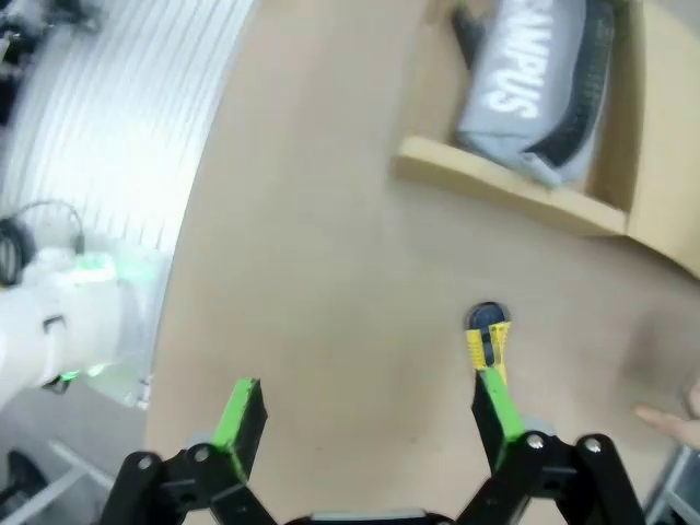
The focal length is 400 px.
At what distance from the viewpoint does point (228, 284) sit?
0.35 meters

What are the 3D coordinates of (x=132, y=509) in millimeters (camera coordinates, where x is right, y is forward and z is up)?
(-53, 73, -58)

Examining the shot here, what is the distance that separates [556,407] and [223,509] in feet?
1.15

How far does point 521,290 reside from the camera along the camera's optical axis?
331 mm

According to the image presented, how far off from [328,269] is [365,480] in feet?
0.68

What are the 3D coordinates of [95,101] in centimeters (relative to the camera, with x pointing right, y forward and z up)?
(-39.8, 48.7, 26.4)

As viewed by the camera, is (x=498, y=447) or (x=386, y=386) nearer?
(x=498, y=447)

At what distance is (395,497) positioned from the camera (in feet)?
1.14

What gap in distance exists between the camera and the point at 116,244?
48.8cm

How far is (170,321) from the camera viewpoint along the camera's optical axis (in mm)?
354

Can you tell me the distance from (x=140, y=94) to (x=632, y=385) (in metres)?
0.73

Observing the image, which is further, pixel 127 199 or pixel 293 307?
pixel 127 199

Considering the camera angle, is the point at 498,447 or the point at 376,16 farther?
the point at 376,16

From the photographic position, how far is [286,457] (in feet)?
1.16

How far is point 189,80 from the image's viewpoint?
0.48 meters

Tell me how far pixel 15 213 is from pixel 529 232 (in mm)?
765

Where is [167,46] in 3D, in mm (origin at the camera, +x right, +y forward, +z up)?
(-270, 474, 331)

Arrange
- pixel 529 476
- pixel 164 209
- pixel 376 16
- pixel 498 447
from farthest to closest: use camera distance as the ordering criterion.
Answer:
1. pixel 164 209
2. pixel 376 16
3. pixel 498 447
4. pixel 529 476

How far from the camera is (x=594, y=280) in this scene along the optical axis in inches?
12.87

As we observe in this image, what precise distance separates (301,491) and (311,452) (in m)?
0.05

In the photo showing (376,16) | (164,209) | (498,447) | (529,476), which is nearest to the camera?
(529,476)

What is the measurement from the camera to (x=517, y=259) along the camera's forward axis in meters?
0.33

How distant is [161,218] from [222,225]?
20.1cm
